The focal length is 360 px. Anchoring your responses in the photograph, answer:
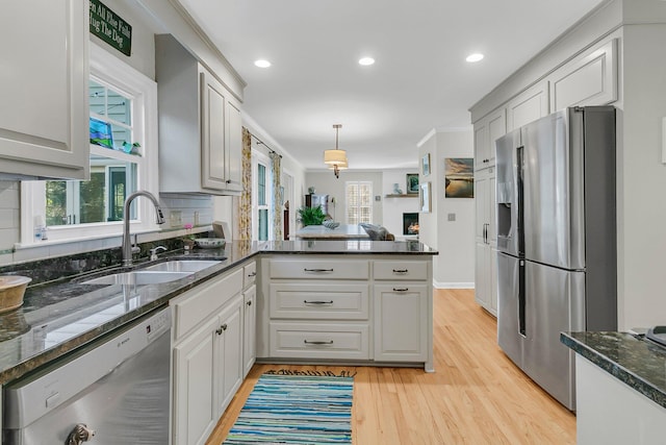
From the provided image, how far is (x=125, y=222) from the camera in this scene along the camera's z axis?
6.66 feet

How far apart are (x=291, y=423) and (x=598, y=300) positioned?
1895mm

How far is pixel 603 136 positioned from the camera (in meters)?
2.11

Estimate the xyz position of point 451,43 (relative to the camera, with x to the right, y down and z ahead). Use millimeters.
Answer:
(896, -1358, 2738)

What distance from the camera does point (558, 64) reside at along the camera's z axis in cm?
275

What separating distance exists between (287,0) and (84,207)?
168cm

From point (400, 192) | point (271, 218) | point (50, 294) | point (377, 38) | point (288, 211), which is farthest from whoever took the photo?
point (400, 192)

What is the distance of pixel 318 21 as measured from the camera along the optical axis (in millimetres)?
2432

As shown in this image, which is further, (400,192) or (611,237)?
(400,192)

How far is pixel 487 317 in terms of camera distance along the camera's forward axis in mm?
4090

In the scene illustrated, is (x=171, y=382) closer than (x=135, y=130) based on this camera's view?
Yes

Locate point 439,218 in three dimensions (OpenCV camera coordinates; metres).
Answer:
(1.64, -0.06, 5.55)

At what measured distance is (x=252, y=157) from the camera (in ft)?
17.5

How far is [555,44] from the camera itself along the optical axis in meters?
2.75

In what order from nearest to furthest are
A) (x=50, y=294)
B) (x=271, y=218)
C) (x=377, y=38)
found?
1. (x=50, y=294)
2. (x=377, y=38)
3. (x=271, y=218)

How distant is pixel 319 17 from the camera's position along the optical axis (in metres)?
2.38

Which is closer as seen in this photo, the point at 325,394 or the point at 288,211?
the point at 325,394

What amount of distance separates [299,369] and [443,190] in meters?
3.82

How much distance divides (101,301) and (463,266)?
5159 mm

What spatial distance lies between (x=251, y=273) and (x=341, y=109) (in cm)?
283

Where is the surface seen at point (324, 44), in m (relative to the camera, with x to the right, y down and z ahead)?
(-0.07, -1.36, 2.76)

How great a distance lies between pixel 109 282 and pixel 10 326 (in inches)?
33.7

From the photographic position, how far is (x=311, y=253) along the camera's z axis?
2.69 meters
